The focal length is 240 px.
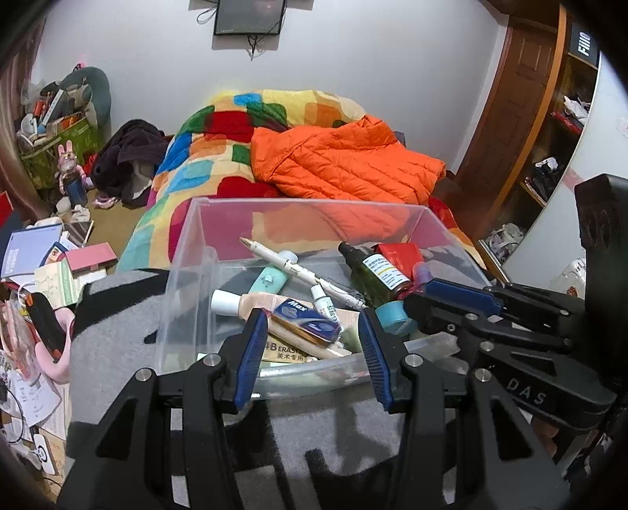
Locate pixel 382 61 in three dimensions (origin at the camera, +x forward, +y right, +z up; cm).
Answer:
(127.4, 49.0, 138.1)

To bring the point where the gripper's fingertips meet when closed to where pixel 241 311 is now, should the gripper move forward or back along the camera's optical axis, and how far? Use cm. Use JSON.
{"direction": "forward", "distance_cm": 5.5}

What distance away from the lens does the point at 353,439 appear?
13.7 cm

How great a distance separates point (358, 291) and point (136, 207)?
2.671ft

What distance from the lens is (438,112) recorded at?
1653 millimetres

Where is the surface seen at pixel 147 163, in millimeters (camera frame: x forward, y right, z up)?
(645, -577, 312)

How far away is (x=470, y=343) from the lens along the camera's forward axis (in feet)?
0.294

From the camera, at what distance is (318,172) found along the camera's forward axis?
1.688 ft

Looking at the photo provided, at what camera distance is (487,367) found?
7.2 cm

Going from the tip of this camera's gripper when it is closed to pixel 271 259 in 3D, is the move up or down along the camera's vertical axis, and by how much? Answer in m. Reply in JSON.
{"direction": "up", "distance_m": 0.029}

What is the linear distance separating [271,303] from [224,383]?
5.06 inches

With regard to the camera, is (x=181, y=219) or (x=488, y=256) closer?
(x=181, y=219)

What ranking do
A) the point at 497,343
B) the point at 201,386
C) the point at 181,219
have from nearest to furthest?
the point at 201,386
the point at 497,343
the point at 181,219

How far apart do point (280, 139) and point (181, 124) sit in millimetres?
1264

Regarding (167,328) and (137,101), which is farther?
(137,101)

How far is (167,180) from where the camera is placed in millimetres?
556

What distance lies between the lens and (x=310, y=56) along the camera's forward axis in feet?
3.900

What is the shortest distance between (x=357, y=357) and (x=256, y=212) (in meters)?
0.158

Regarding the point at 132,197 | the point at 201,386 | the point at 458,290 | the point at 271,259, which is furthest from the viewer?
the point at 132,197

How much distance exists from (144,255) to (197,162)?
32.5 centimetres

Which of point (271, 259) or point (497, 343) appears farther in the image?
point (271, 259)

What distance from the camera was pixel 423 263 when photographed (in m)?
0.241

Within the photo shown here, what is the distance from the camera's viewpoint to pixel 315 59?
1.212 meters

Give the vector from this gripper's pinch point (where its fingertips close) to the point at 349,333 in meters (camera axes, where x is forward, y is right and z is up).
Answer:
(0.056, 0.029, -0.030)

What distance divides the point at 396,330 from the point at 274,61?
1661 millimetres

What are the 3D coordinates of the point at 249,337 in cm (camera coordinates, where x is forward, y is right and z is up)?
(9.3, -2.7, -3.5)

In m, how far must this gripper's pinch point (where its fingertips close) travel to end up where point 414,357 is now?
0.066
